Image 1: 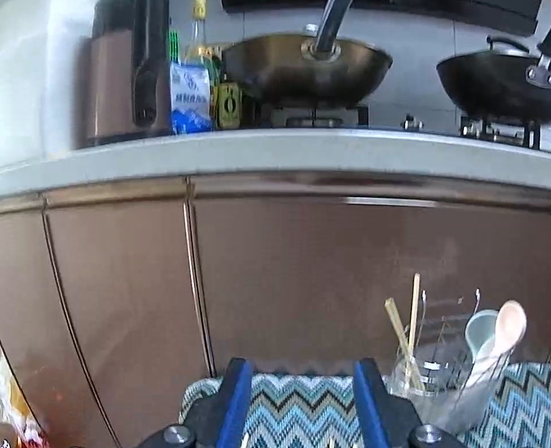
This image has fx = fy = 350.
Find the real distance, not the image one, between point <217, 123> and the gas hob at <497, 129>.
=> About 67.4 cm.
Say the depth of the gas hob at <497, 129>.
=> I'd say 65.4 cm.
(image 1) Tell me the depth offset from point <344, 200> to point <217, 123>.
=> My estimate is 46.8 cm.
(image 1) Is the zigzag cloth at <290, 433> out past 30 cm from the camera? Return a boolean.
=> true
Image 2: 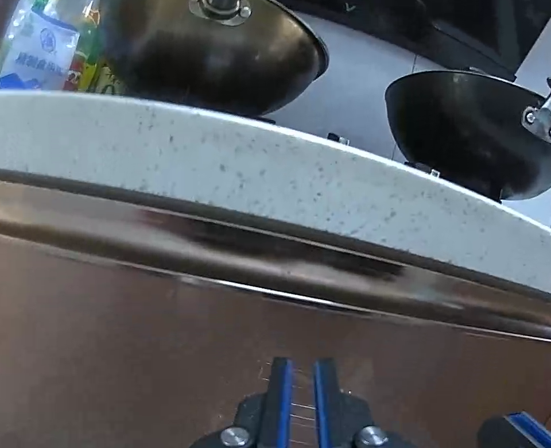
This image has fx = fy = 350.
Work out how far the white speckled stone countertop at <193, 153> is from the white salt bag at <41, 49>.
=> Best guess: 40.4 cm.
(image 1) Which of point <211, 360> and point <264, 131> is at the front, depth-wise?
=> Looks like point <264, 131>.
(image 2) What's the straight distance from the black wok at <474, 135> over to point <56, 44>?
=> Around 57.9 cm.
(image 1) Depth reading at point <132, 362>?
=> Its depth is about 52.6 cm.
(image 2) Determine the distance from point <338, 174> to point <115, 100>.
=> I'd say 11.7 cm.
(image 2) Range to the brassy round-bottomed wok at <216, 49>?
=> I'd say 35.0 cm.
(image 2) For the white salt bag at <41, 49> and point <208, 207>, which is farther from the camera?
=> The more distant is the white salt bag at <41, 49>.
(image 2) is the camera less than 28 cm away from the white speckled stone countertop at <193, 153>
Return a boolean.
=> true
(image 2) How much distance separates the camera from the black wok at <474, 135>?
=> I'd say 39.3 cm.
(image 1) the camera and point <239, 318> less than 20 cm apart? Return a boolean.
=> false
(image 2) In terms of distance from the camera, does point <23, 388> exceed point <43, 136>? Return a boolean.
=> true
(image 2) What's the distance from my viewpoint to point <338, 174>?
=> Around 17.1 cm.
